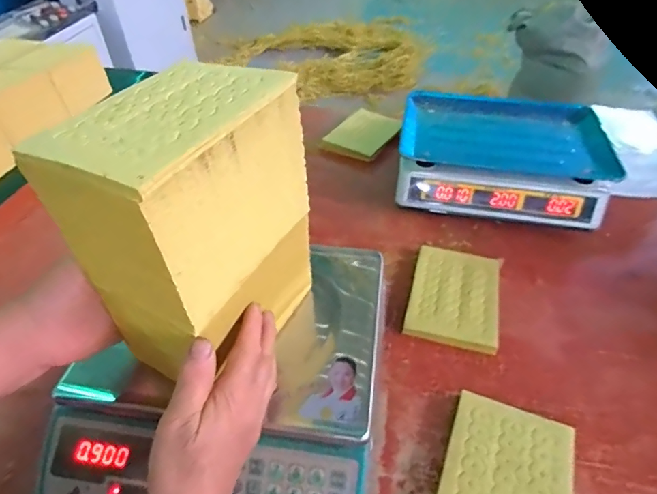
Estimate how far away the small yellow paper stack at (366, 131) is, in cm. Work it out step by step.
Endpoints: (319, 146), (401, 120)
Physical span ≈ 17.8 cm
Span in the image = sqrt((401 - 319)^2 + (146 - 120)^2) = 86 px
Focal length ≈ 430 px
Distance from the camera = focal length * physical span / span in the image = 430 * 17.8 / 86 = 89.0 cm
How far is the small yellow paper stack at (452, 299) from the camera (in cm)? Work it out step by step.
Endpoints: (410, 292), (498, 308)
Physical span ≈ 12.5 cm
Span in the image = sqrt((498 - 410)^2 + (308 - 292)^2) = 89 px
Distance from the camera = focal length * physical span / span in the image = 430 * 12.5 / 89 = 60.4 cm
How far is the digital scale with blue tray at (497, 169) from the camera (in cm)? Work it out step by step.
Endpoints: (398, 147), (625, 172)
Physical span ≈ 39.8 cm
Span in the image = sqrt((625 - 398)^2 + (172 - 147)^2) = 228 px
Distance from the camera = focal length * physical span / span in the image = 430 * 39.8 / 228 = 75.1 cm
